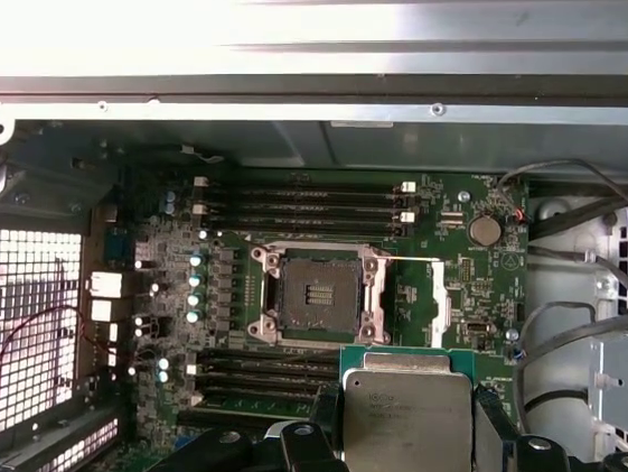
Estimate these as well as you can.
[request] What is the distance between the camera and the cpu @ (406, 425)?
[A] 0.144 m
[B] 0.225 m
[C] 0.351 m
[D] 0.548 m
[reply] [A] 0.144 m
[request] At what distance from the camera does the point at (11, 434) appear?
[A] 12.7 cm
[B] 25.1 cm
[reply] [B] 25.1 cm
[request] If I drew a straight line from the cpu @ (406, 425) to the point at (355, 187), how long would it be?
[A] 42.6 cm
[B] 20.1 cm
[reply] [B] 20.1 cm
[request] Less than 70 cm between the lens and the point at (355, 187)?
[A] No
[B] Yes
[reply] [B] Yes
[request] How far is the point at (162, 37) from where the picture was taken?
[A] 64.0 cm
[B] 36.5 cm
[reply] [B] 36.5 cm
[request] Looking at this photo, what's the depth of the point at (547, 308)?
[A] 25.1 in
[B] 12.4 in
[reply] [B] 12.4 in
